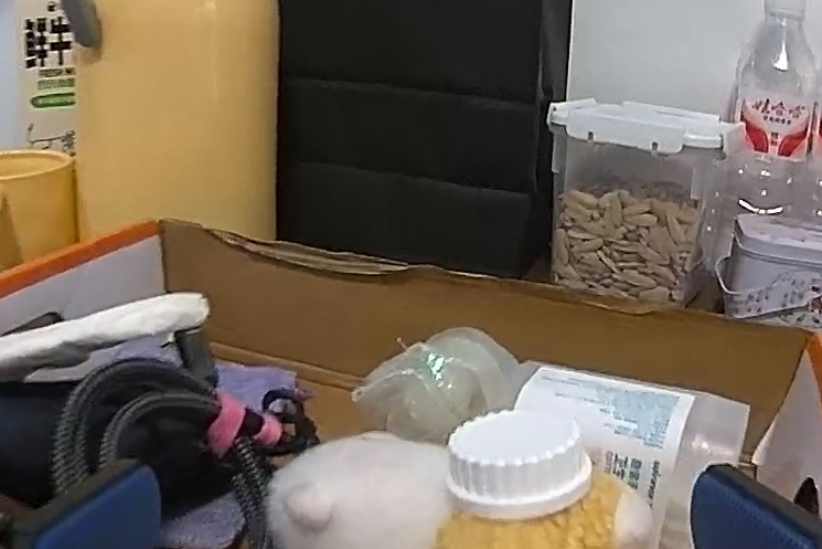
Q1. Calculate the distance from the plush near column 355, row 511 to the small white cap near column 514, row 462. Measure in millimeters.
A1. 51 millimeters

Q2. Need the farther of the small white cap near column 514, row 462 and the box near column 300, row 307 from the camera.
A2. The box

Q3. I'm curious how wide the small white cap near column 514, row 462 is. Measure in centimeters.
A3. 3.9 centimeters

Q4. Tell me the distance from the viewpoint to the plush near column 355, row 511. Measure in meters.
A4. 0.230 meters

